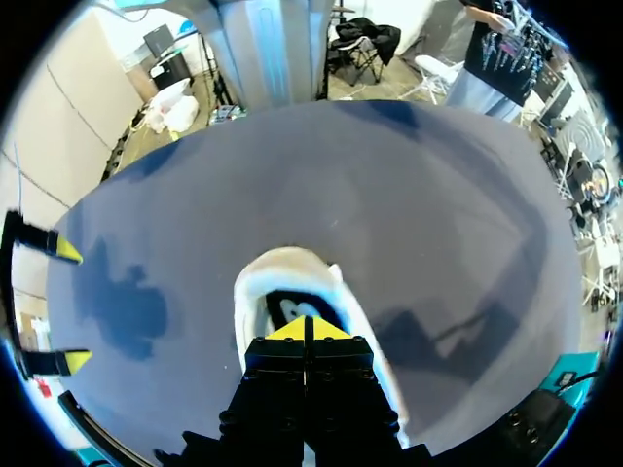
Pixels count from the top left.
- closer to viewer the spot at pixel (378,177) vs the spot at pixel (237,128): spot at pixel (378,177)
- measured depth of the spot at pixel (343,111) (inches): 11.2
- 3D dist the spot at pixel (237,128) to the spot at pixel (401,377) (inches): 16.1
